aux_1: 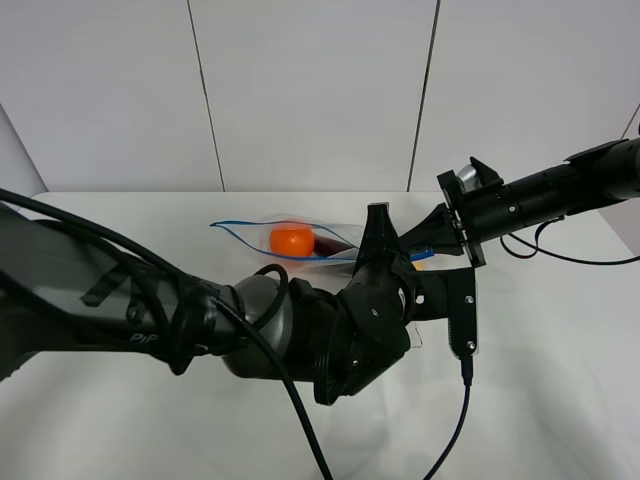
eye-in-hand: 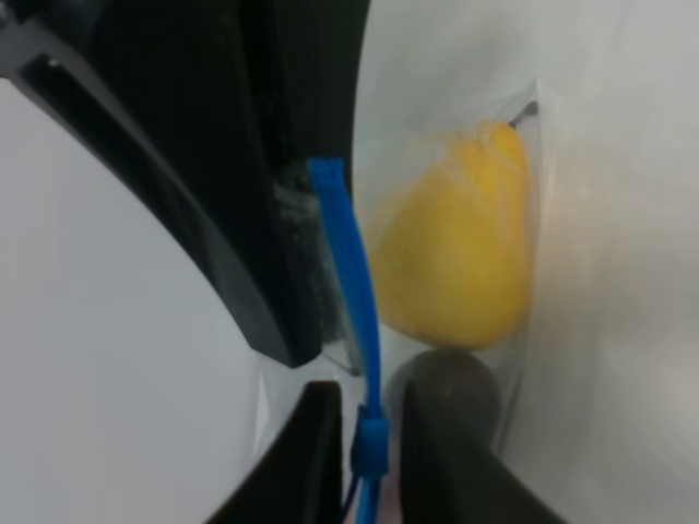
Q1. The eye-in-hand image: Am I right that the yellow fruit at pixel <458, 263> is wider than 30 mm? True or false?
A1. True.

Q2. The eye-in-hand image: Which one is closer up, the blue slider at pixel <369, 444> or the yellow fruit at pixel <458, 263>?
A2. Closer: the blue slider

